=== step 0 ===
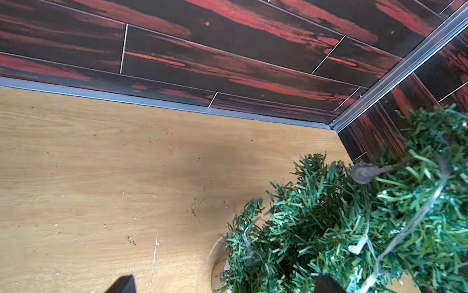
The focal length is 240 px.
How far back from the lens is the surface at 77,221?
347 millimeters.
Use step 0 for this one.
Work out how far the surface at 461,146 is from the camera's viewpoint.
158 millimeters.
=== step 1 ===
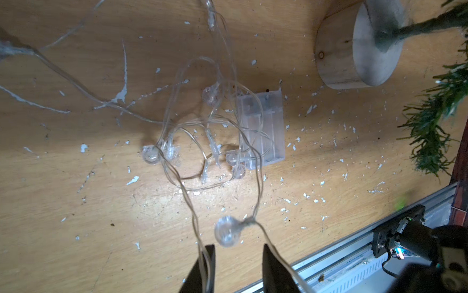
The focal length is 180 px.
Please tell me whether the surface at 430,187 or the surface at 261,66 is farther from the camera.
The surface at 430,187.
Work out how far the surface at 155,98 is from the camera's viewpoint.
166 millimeters.
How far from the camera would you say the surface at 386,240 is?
397 millimeters.
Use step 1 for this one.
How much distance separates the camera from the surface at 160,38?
160 millimeters.
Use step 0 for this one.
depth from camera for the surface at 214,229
448 millimeters.
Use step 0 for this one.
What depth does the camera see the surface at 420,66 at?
704 millimeters.
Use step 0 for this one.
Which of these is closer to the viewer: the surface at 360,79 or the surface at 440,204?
The surface at 440,204.
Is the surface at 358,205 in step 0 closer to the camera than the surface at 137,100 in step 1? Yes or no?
No.
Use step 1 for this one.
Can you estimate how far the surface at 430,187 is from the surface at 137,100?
712 millimeters.
